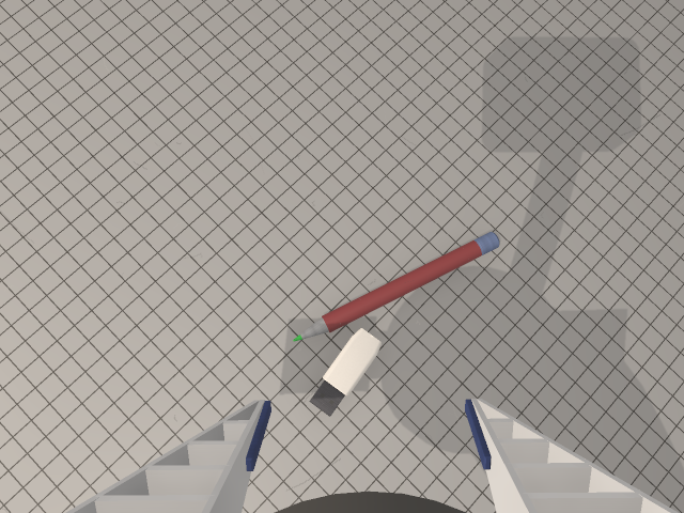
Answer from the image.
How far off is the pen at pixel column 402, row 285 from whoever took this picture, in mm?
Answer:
258 millimetres
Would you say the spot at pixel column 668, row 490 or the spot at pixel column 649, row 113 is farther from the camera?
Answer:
the spot at pixel column 649, row 113
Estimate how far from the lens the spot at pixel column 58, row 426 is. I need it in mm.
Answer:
248 millimetres
